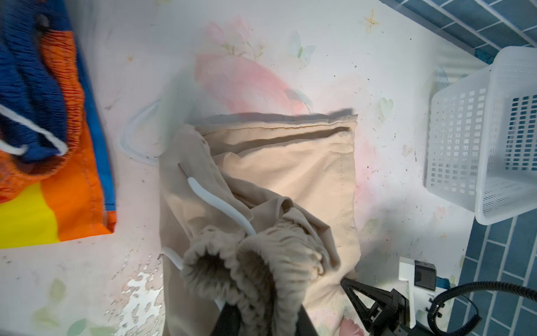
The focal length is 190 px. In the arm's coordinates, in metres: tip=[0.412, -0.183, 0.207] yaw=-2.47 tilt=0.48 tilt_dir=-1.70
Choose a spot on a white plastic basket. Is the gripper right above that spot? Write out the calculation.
White plastic basket: at (482, 153)
Spot straight below the gripper: (260, 290)
Offset right in the picture: about 0.422 m
Offset up in the picture: about 0.065 m
Picture right, in the arm's axes = (cos(yaw), sin(yaw)) = (cos(-2.47), sin(-2.47)) = (-0.783, -0.622)
Picture up, in the arm's axes = (-sin(yaw), cos(yaw)) = (0.622, -0.783)
Move = offset right * picture right + offset up * picture up = 0.422 * (-0.783, -0.622) + 0.065 * (0.622, -0.783) = (-0.290, -0.313) m
New position = tip + move = (0.412, -0.183) + (-0.290, -0.313) = (0.122, -0.496) m
Length of the move = sqrt((-0.290)^2 + (-0.313)^2) = 0.427 m
Lined up (within 0.02 m)? 0.427 >= 0.02, so no
